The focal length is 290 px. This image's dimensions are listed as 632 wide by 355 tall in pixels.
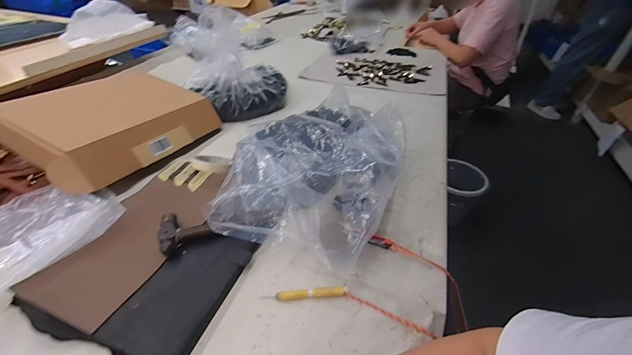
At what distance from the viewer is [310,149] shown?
58.2 centimetres

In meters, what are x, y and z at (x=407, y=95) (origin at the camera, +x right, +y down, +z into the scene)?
(0.330, -0.295, 1.057)

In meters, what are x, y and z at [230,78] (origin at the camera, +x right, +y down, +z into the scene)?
(-0.256, -0.295, 0.870)

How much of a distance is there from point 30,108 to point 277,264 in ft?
2.040

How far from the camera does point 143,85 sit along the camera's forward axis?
775 millimetres

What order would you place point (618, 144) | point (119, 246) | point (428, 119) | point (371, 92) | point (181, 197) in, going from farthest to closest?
point (618, 144), point (371, 92), point (428, 119), point (181, 197), point (119, 246)

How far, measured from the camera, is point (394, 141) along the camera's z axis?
56.7 centimetres

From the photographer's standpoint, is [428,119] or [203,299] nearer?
[203,299]

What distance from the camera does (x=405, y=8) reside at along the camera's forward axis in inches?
94.77

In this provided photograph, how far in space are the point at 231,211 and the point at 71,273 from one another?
232 millimetres

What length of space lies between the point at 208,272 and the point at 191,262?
3.5cm

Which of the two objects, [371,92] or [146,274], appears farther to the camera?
[371,92]

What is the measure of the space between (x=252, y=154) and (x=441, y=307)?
424 millimetres

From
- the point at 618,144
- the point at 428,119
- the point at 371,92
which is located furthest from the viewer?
the point at 618,144

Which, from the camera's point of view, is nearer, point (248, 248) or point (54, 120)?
point (248, 248)

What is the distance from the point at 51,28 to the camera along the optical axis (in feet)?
4.131

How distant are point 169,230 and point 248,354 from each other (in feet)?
0.749

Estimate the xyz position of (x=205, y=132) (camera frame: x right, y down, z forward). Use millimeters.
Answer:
(-292, -120, 774)

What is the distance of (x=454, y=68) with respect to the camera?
1612 millimetres

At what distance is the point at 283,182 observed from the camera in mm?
529

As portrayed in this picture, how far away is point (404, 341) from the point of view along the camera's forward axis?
38.9 centimetres

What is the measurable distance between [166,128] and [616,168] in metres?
2.540

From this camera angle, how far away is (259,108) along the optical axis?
2.914 feet
